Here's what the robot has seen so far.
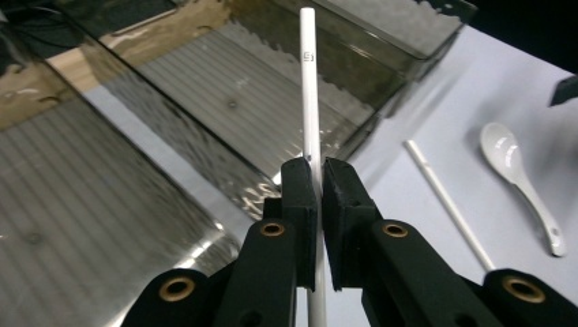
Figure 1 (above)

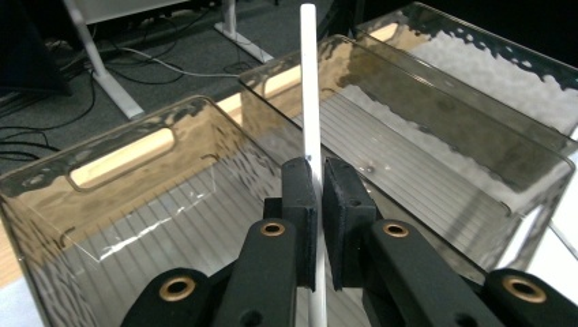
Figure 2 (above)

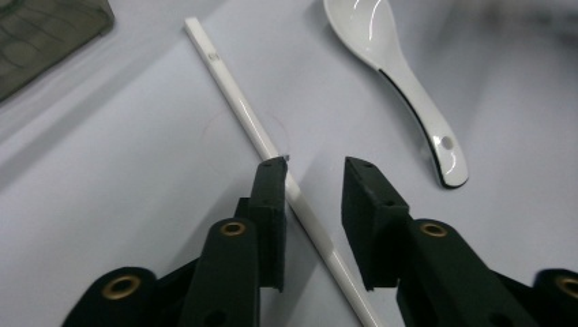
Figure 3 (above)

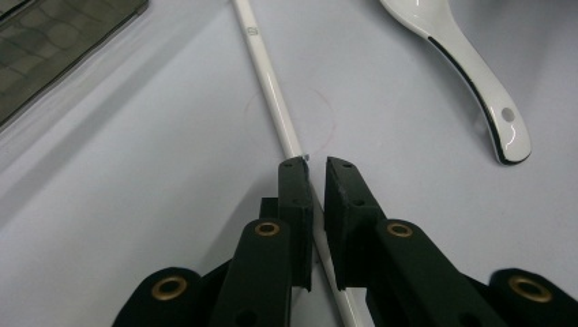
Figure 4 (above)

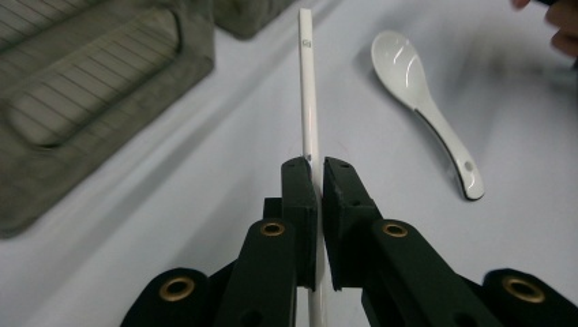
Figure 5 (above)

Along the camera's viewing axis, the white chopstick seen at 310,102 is 121 mm out.
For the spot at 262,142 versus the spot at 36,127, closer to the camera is the spot at 36,127.
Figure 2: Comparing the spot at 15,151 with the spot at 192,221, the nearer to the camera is the spot at 192,221.
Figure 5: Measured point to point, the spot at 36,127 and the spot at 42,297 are 71 mm apart.
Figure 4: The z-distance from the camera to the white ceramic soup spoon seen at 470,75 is 131 mm.
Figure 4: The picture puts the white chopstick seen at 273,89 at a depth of 135 mm.
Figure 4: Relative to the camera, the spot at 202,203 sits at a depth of 113 mm.
